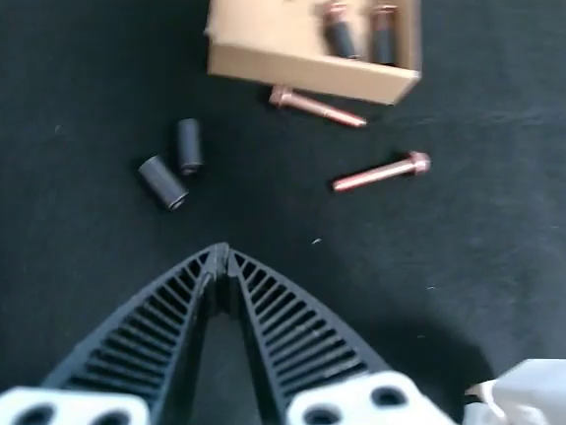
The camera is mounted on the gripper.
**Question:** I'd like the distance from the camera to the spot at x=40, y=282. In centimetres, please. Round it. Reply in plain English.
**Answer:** The distance from the camera to the spot at x=40, y=282 is 27 centimetres.

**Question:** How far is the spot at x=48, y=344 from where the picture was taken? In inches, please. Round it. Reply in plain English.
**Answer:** The spot at x=48, y=344 is at a depth of 10 inches.

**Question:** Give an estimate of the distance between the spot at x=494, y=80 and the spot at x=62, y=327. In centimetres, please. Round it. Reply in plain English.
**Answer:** The actual distance between the spot at x=494, y=80 and the spot at x=62, y=327 is close to 38 centimetres.

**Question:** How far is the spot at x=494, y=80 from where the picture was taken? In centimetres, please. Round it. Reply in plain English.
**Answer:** The camera sees the spot at x=494, y=80 at a depth of 38 centimetres.

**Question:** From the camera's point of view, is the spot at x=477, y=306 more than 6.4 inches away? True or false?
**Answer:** true

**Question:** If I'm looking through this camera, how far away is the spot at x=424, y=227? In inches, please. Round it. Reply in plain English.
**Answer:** From the viewpoint of this photo, the spot at x=424, y=227 is 13 inches away.

